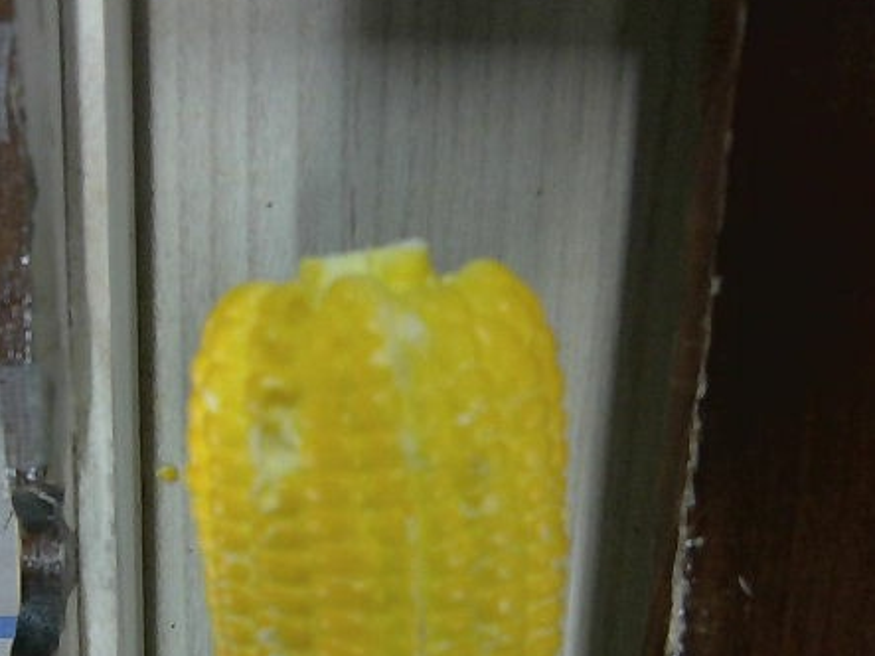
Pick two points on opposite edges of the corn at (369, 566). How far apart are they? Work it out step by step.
Actual size ≈ 4.7 cm
Edge pixels: (205, 569), (563, 563)
Apparent size = √((563 − 205)² + (569 − 563)²) = 358 px
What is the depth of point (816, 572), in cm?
17.4
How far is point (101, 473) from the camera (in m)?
0.200
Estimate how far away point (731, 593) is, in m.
0.175
